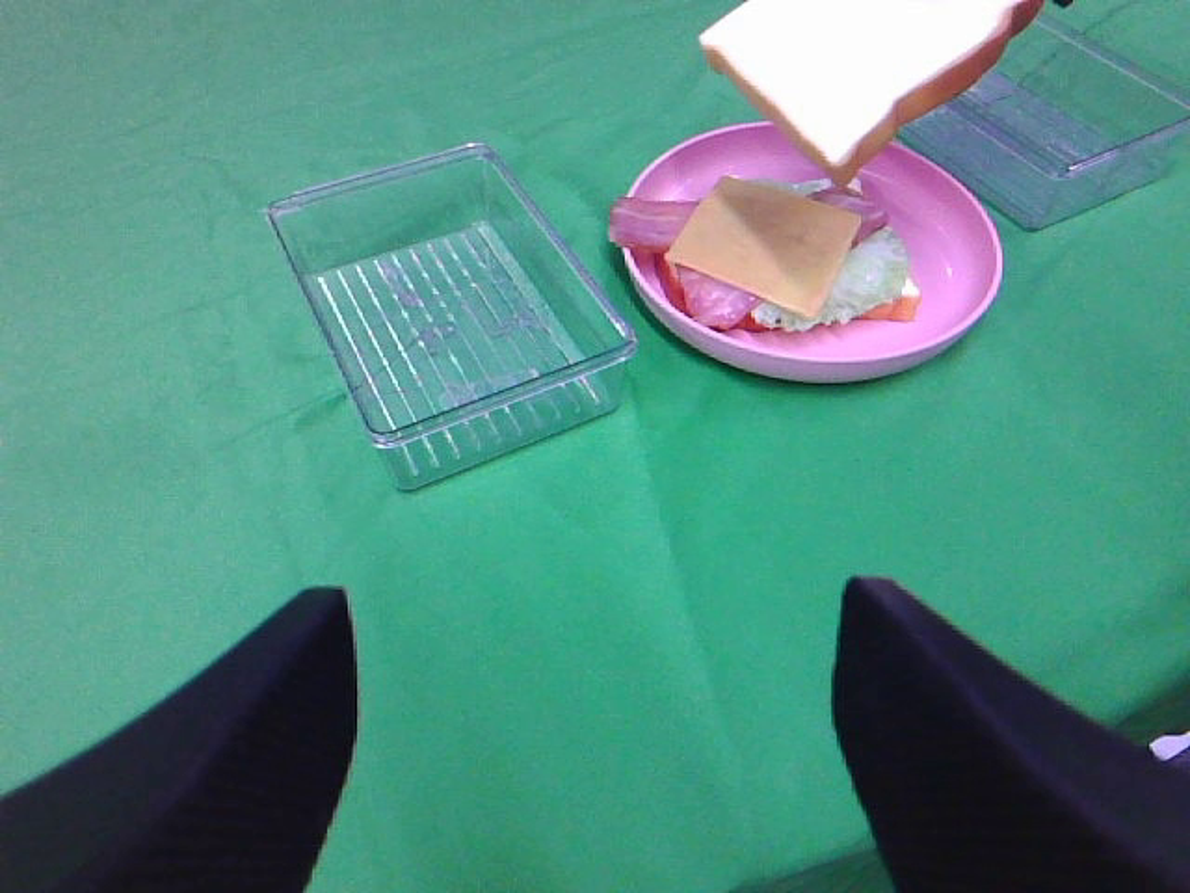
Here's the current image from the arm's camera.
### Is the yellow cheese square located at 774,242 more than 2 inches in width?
yes

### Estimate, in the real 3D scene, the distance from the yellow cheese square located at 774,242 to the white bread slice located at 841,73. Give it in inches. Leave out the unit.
4.7

